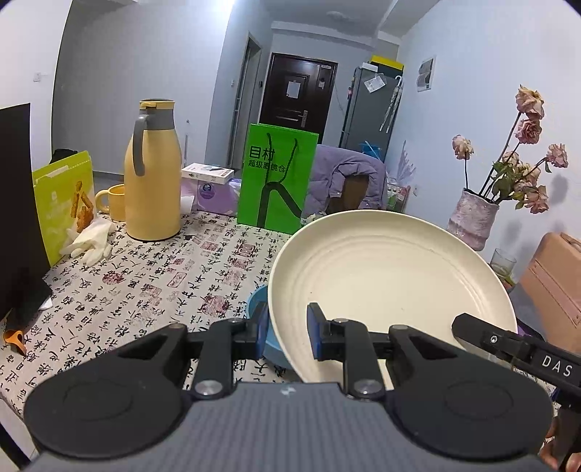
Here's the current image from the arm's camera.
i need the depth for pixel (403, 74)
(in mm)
2589 mm
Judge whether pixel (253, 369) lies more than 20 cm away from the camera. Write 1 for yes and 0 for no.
1
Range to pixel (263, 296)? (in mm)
390 mm
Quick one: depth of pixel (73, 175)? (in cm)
44.7 cm
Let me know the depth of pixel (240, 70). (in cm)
307.5 cm
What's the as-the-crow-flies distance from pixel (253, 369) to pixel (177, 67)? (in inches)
124.0 in
